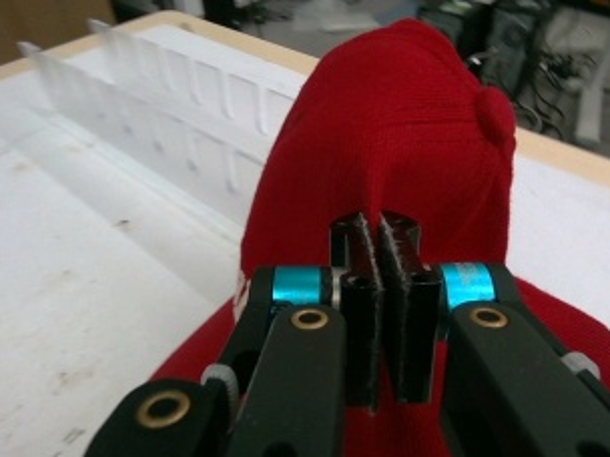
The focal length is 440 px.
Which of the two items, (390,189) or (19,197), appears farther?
(19,197)

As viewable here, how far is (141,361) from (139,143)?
0.174m

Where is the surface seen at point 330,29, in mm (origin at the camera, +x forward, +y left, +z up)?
(2313, -135, 1059)

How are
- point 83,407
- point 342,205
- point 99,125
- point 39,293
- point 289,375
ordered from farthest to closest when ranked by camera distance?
point 99,125
point 39,293
point 83,407
point 342,205
point 289,375

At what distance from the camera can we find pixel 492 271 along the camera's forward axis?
82 millimetres

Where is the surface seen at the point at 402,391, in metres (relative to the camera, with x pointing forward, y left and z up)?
(0.084, -0.019, -0.032)

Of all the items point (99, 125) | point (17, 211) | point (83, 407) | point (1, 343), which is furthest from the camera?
point (99, 125)

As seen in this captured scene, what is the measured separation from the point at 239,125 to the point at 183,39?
0.270 metres

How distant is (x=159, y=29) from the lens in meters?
0.576

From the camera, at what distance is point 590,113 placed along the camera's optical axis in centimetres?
146.0

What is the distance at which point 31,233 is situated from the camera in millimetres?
306

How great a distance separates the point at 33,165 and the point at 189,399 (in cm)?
37.8

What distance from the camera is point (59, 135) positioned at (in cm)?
39.5

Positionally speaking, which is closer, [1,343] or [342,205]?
[342,205]

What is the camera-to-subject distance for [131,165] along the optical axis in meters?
0.357

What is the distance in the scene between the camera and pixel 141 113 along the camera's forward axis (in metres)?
0.305

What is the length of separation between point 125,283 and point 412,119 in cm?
20.6

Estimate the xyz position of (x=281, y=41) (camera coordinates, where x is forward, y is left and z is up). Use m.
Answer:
(2.229, 0.115, 0.954)

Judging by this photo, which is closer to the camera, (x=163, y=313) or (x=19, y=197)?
(x=163, y=313)

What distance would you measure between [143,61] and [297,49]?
6.290ft

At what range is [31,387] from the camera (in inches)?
8.86

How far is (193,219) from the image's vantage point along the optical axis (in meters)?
0.309

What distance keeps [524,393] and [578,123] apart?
167.8 cm
